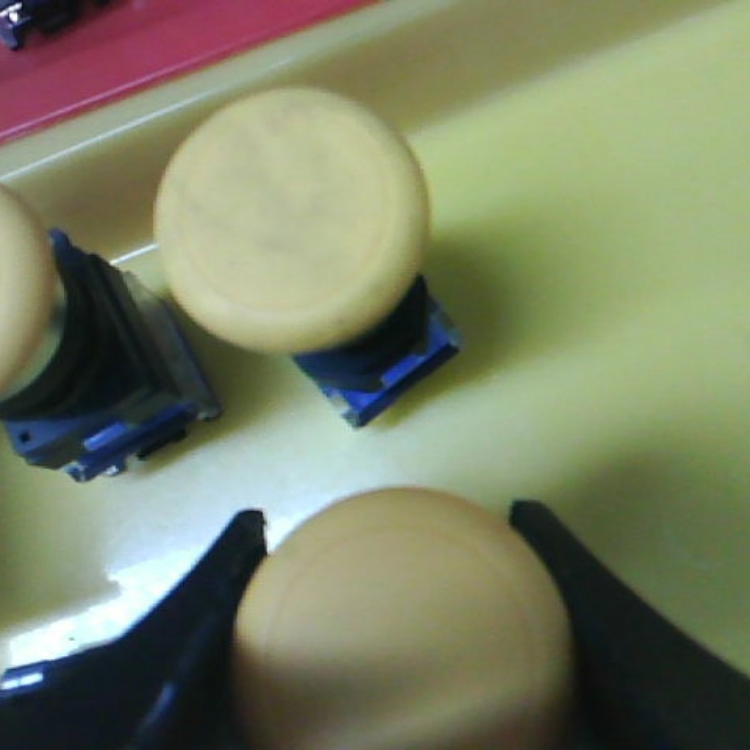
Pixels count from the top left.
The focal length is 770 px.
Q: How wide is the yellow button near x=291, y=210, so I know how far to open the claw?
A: 3.7 centimetres.
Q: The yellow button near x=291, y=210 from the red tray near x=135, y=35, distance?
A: 9.0 centimetres.
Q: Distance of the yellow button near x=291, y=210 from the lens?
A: 10.5 centimetres.
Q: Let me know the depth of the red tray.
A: 16.8 centimetres.
